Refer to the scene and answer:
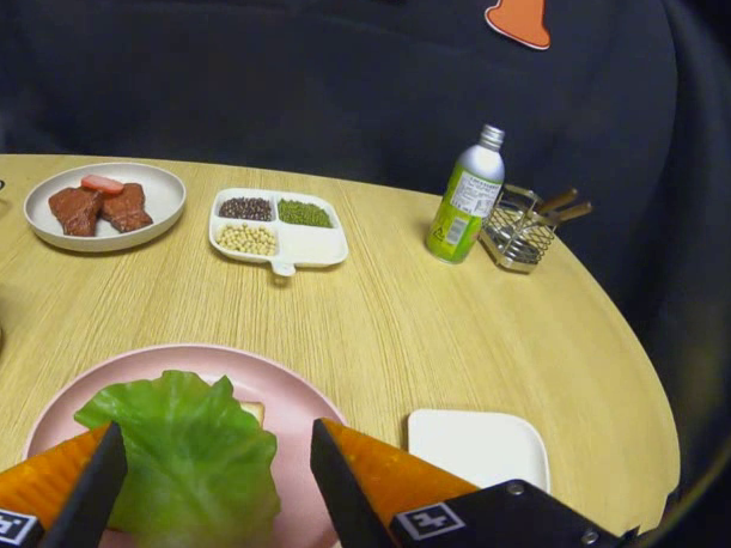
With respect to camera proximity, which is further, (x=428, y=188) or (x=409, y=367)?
(x=428, y=188)

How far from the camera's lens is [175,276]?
1.132ft

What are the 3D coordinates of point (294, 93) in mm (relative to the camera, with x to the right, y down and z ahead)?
(-99, -359, 614)

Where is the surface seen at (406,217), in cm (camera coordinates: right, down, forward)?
(6.7, -9.8, 60.7)

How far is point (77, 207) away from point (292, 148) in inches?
16.86

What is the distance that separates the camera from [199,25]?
0.494 meters

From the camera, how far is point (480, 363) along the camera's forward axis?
37.7 cm

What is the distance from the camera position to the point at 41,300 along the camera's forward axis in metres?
0.257

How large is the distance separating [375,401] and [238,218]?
0.944ft

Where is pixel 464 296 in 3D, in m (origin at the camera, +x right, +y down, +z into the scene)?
(0.123, 0.030, 0.469)

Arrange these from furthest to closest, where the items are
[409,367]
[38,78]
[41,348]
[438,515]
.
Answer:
[38,78] → [409,367] → [41,348] → [438,515]

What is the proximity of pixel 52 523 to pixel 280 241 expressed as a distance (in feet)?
1.270

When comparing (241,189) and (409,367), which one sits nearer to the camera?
(409,367)

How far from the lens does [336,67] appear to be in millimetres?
592

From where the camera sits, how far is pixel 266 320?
339 mm

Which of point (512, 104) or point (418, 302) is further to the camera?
point (512, 104)

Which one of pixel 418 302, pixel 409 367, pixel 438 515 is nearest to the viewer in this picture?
pixel 438 515

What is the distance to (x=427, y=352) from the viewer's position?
0.367 meters

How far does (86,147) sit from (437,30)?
740 millimetres

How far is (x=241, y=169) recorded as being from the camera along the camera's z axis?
60.3 cm

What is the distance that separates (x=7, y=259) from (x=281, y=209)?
33.5cm

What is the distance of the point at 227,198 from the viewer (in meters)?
0.482

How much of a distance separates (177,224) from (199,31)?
41.9 cm
